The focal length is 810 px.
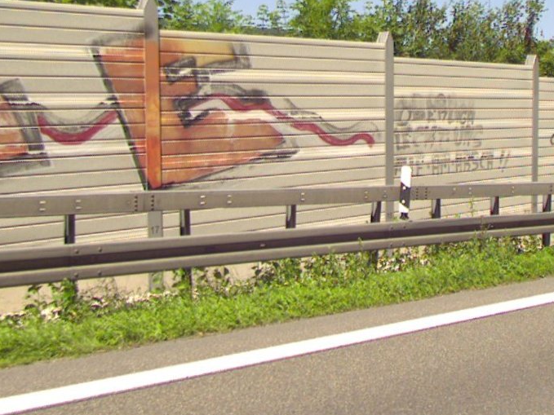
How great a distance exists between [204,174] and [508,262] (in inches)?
160

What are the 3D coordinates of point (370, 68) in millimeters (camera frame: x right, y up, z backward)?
(1366, 1948, -11580)

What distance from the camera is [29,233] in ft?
28.1

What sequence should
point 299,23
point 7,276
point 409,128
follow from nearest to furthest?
1. point 7,276
2. point 409,128
3. point 299,23

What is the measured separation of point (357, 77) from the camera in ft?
37.5

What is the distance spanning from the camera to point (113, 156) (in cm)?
913

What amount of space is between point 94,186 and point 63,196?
5.81 feet

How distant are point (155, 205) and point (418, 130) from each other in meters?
5.72

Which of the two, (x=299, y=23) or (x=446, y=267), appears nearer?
(x=446, y=267)

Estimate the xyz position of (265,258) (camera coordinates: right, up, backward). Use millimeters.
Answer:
(-115, -507, -8510)

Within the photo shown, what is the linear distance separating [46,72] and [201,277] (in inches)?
104

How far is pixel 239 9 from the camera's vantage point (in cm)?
1454

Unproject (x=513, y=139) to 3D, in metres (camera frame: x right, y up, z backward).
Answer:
(4.15, 1.15, -14.05)

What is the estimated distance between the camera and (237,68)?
10070 mm

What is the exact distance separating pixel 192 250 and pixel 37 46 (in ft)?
8.74

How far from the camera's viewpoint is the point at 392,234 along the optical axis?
380 inches

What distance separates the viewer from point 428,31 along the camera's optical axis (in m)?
16.7

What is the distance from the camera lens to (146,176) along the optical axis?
9.37 meters

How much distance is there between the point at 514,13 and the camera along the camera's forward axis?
701 inches

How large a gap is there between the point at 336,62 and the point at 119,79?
3.35m

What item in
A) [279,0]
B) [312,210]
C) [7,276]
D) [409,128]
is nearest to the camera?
[7,276]

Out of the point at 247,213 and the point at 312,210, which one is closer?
the point at 247,213
